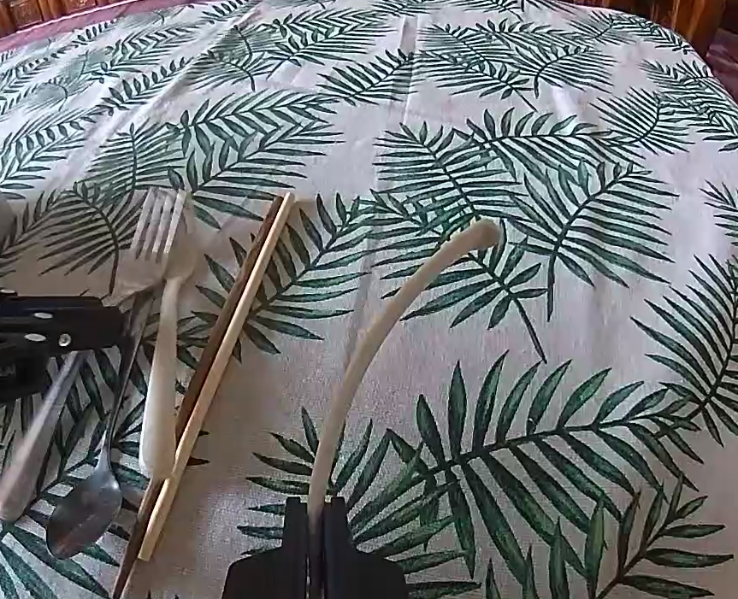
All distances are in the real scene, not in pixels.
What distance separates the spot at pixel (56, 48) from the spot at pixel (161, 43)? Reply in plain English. Going straight from the spot at pixel (56, 48) to the spot at pixel (161, 43) covers 9.3 inches.
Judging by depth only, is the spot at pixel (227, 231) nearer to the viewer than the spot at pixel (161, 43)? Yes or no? Yes
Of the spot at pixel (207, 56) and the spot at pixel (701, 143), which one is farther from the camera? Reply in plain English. Comparing how far the spot at pixel (701, 143) and the spot at pixel (207, 56) are from the camera, the farther is the spot at pixel (207, 56).
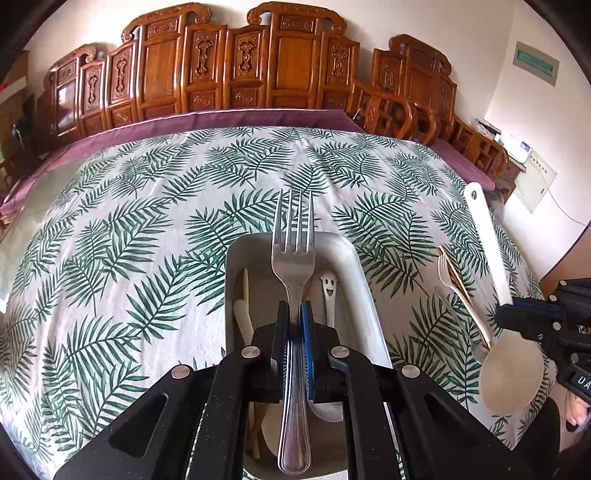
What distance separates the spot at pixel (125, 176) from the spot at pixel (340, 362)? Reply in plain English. Going straight from the spot at pixel (125, 176) to the spot at pixel (340, 362) covers 18.9 inches.
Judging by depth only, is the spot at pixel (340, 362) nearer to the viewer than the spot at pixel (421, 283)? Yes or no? Yes
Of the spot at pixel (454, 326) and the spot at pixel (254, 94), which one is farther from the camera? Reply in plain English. Comparing how far the spot at pixel (254, 94) and the spot at pixel (454, 326) are from the camera, the farther is the spot at pixel (254, 94).
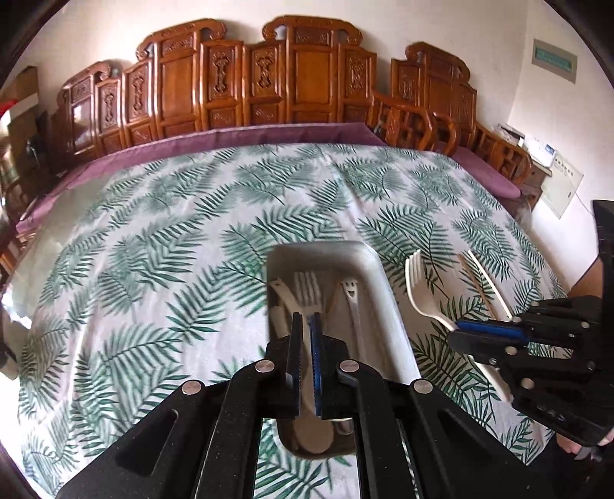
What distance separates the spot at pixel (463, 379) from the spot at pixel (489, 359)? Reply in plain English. Going straight from the spot at pixel (463, 379) to the spot at pixel (489, 359) covers 5.7 inches.
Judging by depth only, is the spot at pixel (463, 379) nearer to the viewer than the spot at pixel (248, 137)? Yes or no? Yes
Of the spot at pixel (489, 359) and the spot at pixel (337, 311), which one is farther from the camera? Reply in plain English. Comparing how far the spot at pixel (337, 311) and the spot at pixel (489, 359) are from the camera, the farther is the spot at pixel (337, 311).
